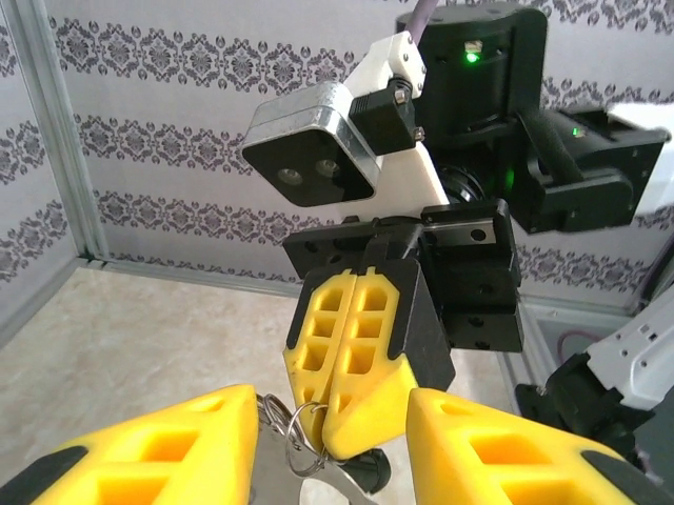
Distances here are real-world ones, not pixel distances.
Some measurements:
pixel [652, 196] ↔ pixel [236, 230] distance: 622 mm.
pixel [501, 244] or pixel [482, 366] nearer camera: Pixel [501, 244].
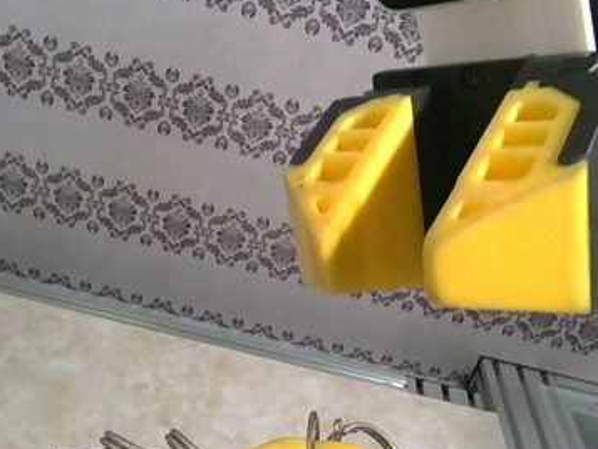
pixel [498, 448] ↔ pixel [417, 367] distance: 158 mm.
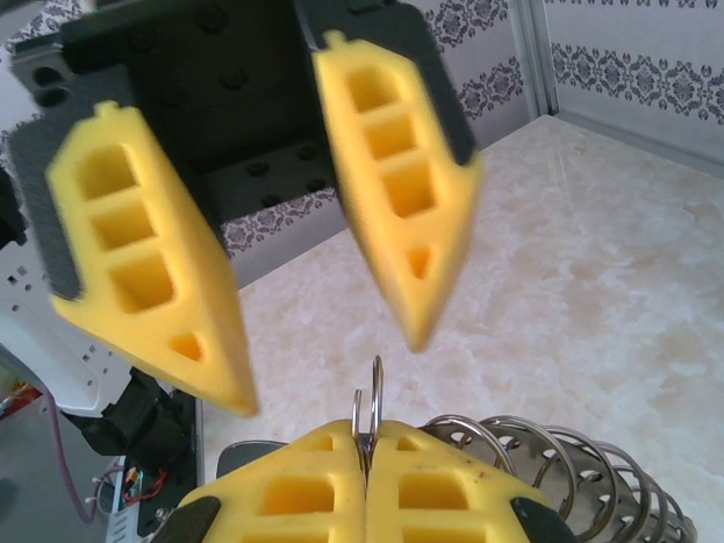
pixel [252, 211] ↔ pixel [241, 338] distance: 62 mm.
